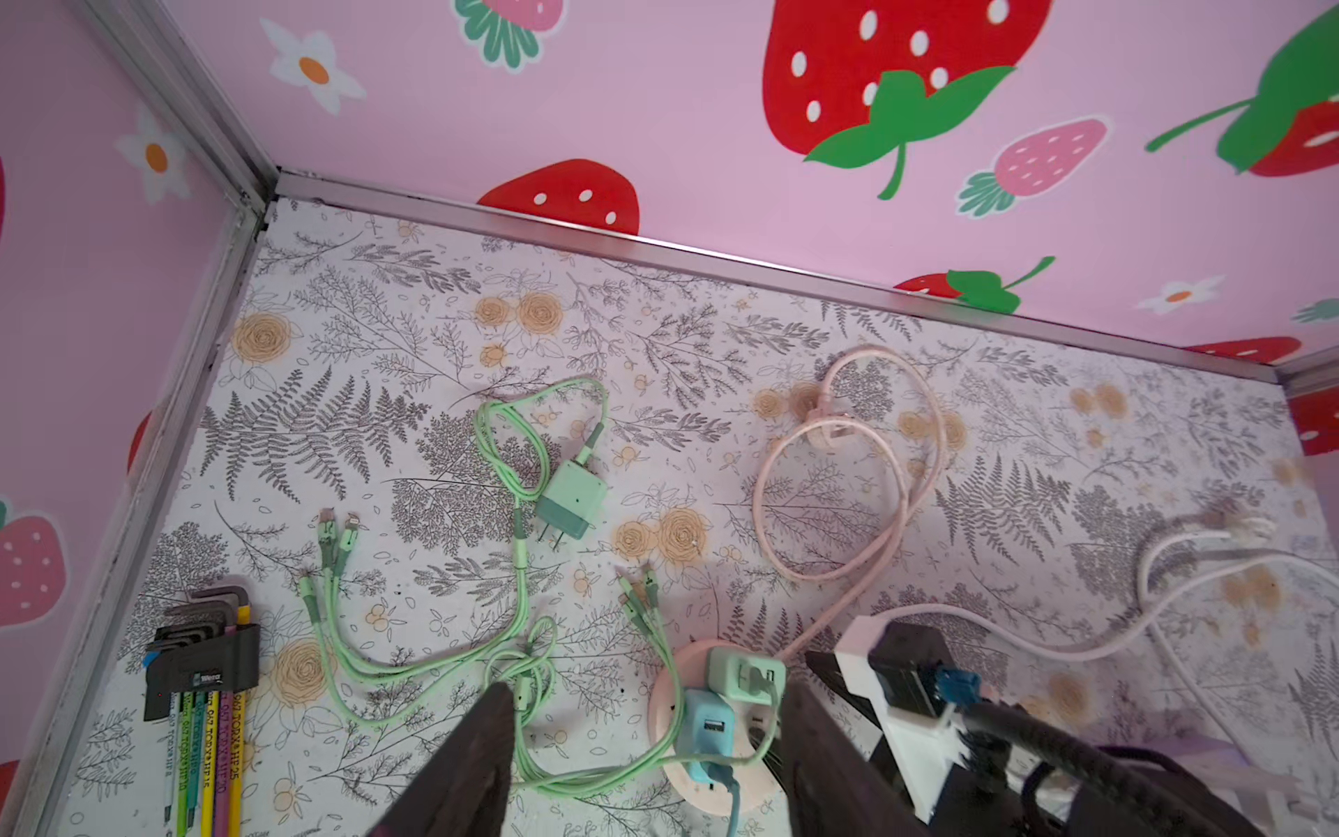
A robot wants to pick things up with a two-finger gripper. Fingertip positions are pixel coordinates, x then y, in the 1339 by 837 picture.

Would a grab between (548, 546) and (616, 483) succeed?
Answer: Yes

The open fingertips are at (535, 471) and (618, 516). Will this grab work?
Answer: Yes

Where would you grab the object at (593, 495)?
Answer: [[552, 458], [619, 499]]

